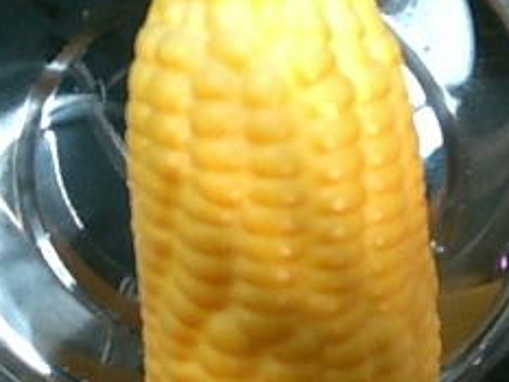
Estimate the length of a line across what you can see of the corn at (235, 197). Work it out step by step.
Real size ≈ 4.0 cm
Edge pixels: (133, 206), (423, 183)
Size in pixels = √((423 − 133)² + (206 − 183)²) = 291 px
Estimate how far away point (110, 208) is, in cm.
26.0
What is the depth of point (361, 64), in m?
0.109
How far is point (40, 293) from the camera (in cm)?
25.2
